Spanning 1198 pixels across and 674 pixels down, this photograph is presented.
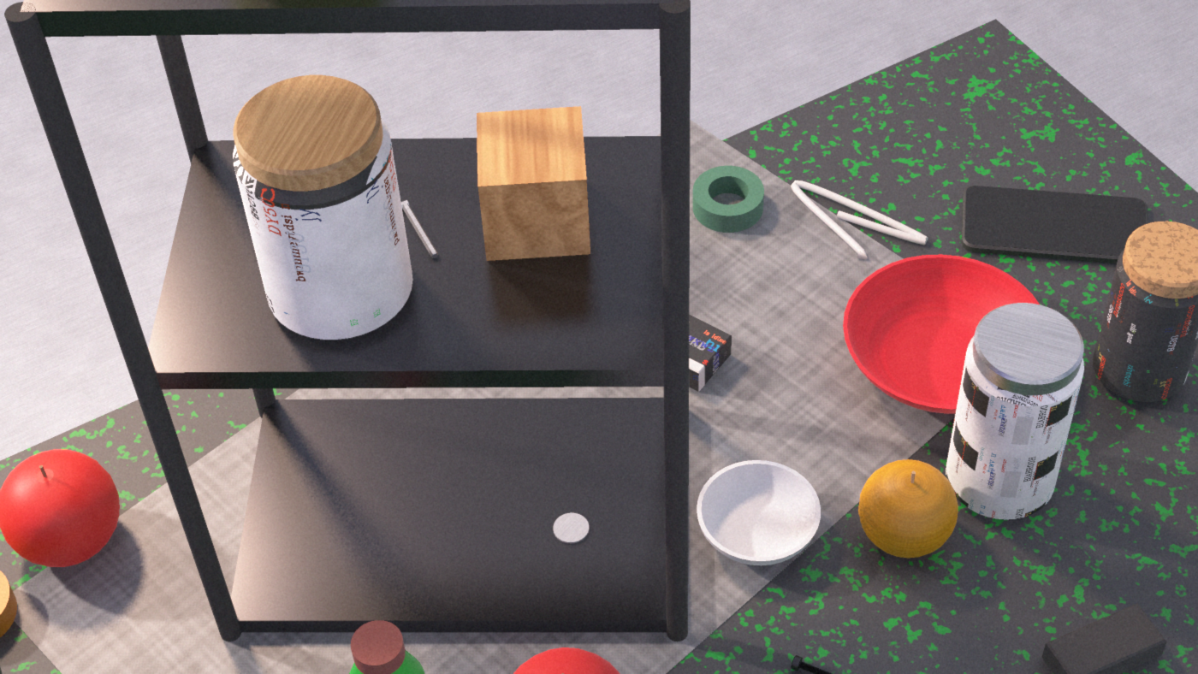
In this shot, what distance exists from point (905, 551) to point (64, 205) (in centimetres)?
179.5

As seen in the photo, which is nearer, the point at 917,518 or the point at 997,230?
the point at 917,518

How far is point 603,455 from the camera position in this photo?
52.20 inches

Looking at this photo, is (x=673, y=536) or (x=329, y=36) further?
(x=329, y=36)

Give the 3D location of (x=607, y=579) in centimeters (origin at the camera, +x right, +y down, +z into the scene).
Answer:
(0.6, 16.2, 125.8)

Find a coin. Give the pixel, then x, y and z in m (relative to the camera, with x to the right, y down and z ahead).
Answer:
(571,528), at (-0.019, 0.130, 1.284)

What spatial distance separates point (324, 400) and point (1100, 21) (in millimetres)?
1899

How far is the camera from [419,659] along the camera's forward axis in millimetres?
1240

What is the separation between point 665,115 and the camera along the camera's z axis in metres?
0.891

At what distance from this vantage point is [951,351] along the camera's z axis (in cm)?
139.1

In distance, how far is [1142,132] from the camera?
274.4cm

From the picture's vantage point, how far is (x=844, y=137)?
1.552m

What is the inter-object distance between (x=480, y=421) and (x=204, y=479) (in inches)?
7.90

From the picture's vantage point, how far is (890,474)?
125.4 centimetres

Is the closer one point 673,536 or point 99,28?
point 99,28

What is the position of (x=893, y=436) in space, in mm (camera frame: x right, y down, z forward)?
(211, 71, 1347)

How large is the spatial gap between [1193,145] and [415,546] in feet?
5.891

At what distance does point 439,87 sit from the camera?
2859 millimetres

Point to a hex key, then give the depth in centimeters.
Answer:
(419, 229), 111.2 centimeters
